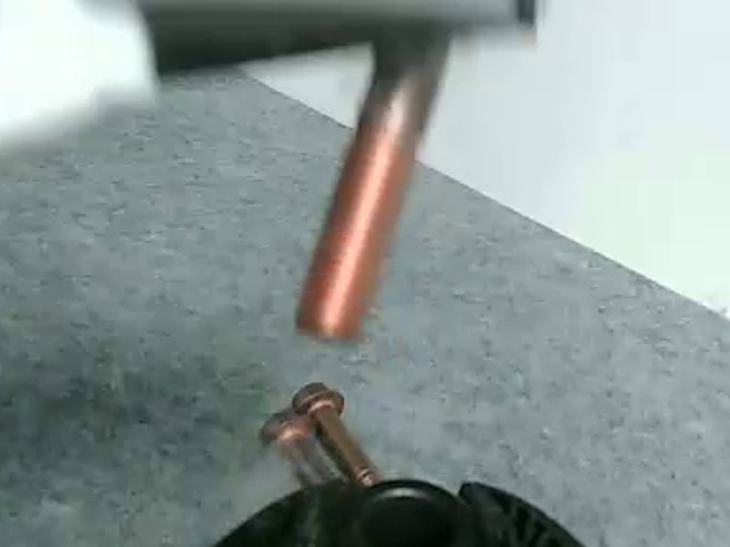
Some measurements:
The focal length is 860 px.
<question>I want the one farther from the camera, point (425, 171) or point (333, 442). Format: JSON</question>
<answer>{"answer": "point (425, 171)"}</answer>
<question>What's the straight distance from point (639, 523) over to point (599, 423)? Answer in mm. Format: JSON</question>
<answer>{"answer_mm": 61}</answer>
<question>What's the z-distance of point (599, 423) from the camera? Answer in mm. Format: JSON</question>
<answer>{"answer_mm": 360}</answer>
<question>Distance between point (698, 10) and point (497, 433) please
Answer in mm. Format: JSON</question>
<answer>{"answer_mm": 266}</answer>
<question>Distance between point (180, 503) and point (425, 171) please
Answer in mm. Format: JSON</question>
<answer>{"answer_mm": 362}</answer>
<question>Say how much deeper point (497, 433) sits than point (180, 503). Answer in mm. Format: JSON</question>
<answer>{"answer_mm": 61}</answer>
